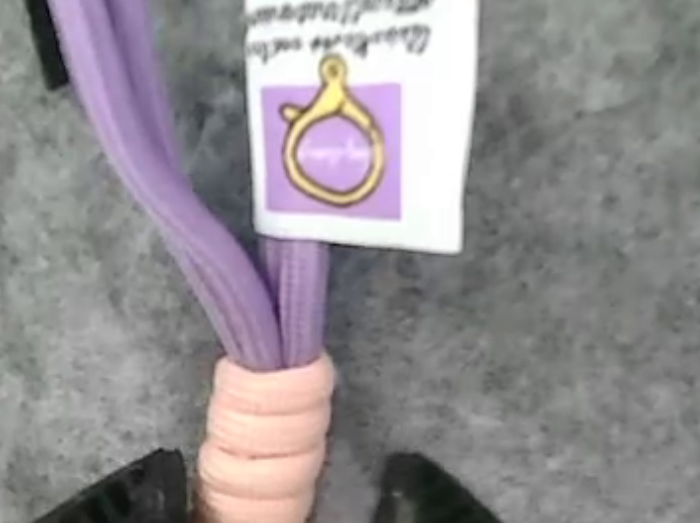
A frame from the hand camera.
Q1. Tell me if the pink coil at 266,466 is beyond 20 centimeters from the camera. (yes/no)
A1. no

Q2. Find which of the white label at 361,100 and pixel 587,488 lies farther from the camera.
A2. pixel 587,488

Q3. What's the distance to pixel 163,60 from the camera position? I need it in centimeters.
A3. around 11.6 centimeters

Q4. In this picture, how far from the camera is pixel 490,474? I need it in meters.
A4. around 0.137 meters

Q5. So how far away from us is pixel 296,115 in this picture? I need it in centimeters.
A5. around 10.6 centimeters

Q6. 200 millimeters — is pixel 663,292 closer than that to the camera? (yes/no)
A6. yes

